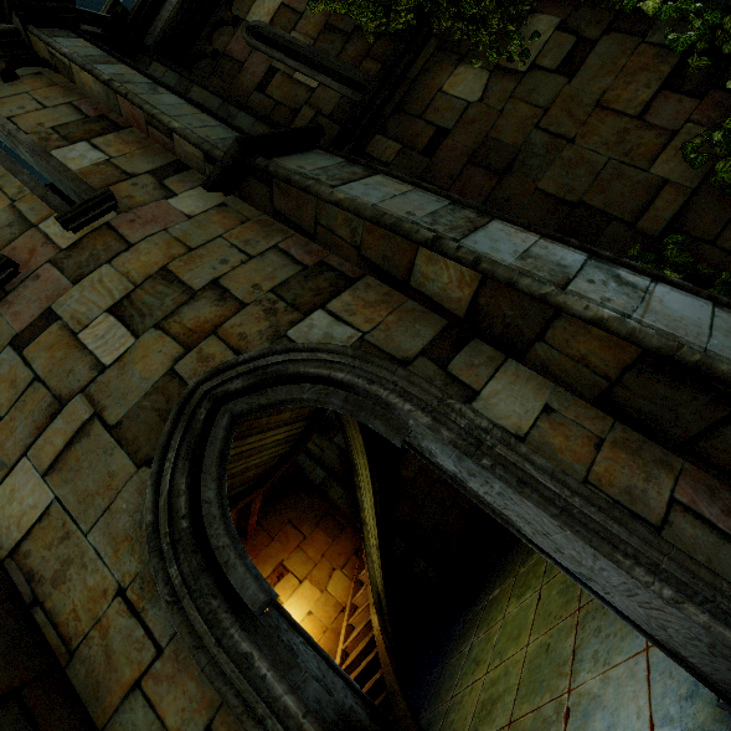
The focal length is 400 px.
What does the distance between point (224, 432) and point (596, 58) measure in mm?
5371

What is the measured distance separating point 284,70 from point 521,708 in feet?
29.4

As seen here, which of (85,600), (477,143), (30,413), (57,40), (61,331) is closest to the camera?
(85,600)

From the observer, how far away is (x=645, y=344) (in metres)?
2.17

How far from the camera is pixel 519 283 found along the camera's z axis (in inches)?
97.8

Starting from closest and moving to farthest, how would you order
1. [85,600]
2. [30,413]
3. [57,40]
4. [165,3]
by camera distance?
[85,600] → [30,413] → [57,40] → [165,3]

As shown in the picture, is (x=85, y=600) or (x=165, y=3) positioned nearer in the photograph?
(x=85, y=600)

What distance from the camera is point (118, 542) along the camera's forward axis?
99.5 inches

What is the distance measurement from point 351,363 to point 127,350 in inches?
67.5

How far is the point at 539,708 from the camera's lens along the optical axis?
14.4 ft

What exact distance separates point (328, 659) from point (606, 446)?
7.33 feet

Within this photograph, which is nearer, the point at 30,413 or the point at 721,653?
the point at 721,653

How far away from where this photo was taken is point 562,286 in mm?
2509

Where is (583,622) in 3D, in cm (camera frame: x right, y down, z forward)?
(266, 312, 472)

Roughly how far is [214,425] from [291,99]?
5069 millimetres

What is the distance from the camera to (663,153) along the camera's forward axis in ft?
12.7

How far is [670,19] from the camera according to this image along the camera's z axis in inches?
159

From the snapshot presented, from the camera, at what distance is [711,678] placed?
7.47ft

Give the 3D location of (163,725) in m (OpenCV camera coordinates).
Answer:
(-1.08, 1.93, 2.16)

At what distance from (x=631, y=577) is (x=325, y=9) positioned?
6.90 metres

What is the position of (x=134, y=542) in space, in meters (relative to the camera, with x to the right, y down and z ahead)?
(-1.42, 1.10, 2.50)

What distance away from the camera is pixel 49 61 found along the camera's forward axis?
514cm

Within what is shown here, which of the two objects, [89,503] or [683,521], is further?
[89,503]
